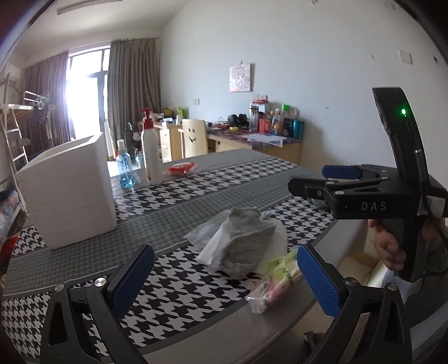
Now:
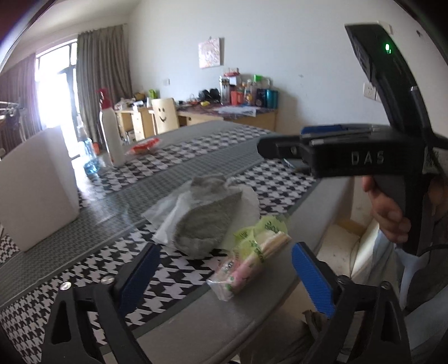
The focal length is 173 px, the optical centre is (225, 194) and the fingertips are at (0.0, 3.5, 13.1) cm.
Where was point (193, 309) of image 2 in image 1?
[230, 320]
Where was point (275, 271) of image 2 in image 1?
[298, 293]
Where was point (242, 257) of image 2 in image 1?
[275, 280]
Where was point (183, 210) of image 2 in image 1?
[225, 237]
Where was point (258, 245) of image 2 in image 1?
[289, 271]
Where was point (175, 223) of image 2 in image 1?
[221, 248]
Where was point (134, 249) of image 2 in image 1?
[177, 266]
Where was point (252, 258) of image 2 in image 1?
[284, 281]
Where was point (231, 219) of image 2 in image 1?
[265, 249]
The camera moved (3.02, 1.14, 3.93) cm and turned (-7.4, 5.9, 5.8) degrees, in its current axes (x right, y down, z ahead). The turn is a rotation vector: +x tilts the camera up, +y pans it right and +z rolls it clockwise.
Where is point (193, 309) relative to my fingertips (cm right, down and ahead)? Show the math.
Same point in image 1: (230, 320)
Lens distortion: too large to triangulate
Estimated depth ~ 12.7 cm
Right of the camera ~ -2.8 cm
Down from the camera ~ 10.2 cm
Offset = (right, down, depth) - fingertips = (-2.8, 10.2, 12.7) - (0.0, 3.5, 13.1) = (-2.8, 6.7, -0.4) cm
Is that point where the fingertips would close? no
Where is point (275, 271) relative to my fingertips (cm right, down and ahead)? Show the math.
Same point in image 1: (298, 293)
Lens distortion: too large to triangulate
Estimated depth ~ 15.8 cm
Right of the camera ~ 5.1 cm
Down from the camera ~ 7.8 cm
Offset = (right, down, depth) - fingertips = (5.1, 7.8, 15.8) - (0.0, 3.5, 13.1) = (5.1, 4.3, 2.7) cm
Is that point where the fingertips would close? no
